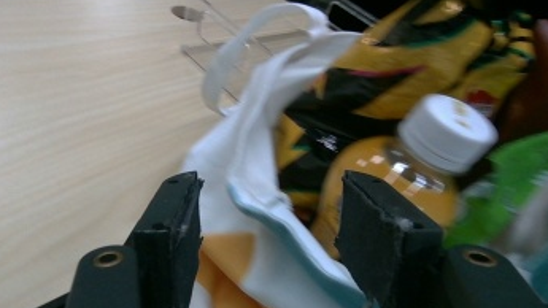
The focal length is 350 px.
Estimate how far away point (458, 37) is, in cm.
16.8
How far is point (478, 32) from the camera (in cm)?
16.7
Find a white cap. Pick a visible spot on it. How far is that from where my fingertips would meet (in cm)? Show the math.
Where the fingertips would meet: pixel (272, 196), depth ~ 11.4 cm
White cap: pixel (448, 129), depth ~ 13.2 cm
Ahead = object depth - fingertip depth = 13.2 - 11.4 = 1.8 cm
Right of the fingertips ~ 6.9 cm
Down from the fingertips ~ -2.4 cm
Total distance = sqrt(ahead**2 + right**2 + down**2) = sqrt(1.8**2 + 6.9**2 + (-2.4)**2) = 7.5 cm
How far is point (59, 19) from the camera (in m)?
0.412
